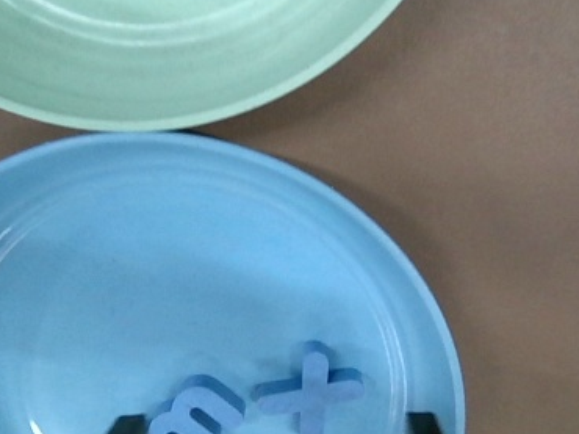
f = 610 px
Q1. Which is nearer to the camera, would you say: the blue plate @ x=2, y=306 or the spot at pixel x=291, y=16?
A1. The spot at pixel x=291, y=16

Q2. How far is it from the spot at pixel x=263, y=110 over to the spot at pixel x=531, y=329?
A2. 4.7 inches

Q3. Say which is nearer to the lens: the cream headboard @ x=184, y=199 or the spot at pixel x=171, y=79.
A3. No cream headboard in this image

